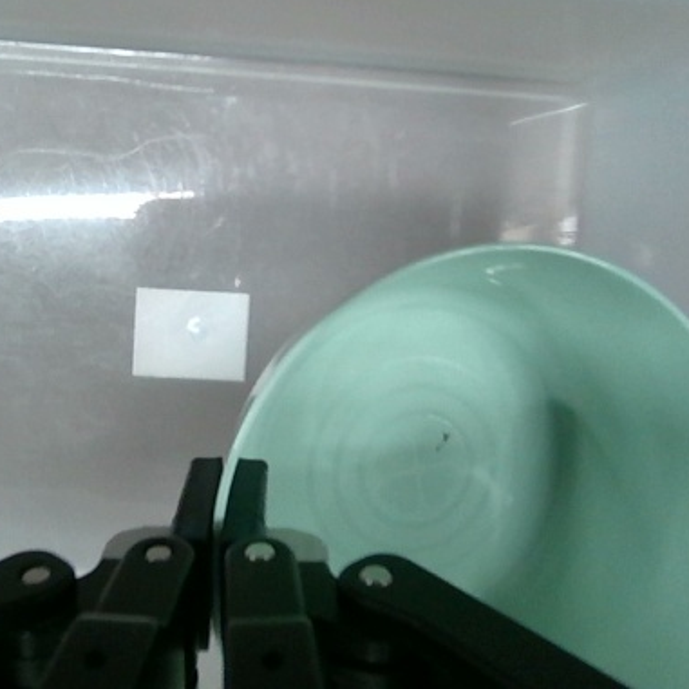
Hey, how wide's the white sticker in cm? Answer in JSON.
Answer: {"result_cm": 4.5}
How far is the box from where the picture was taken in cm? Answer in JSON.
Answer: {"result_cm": 27.4}
